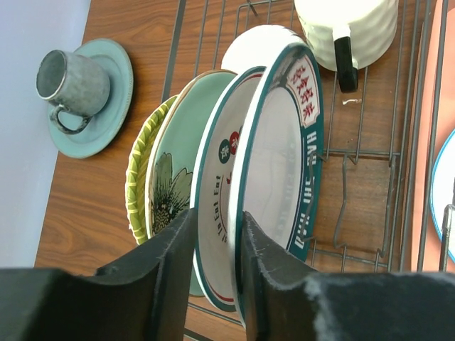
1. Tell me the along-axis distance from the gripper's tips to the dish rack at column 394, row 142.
13.5 centimeters in the pointing direction.
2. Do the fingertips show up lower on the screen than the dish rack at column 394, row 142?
Yes.
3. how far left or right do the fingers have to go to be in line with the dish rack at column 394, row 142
For the dish rack at column 394, row 142: 18.1 centimeters right.
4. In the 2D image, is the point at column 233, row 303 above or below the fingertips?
The point at column 233, row 303 appears below the fingertips in the 2D image.
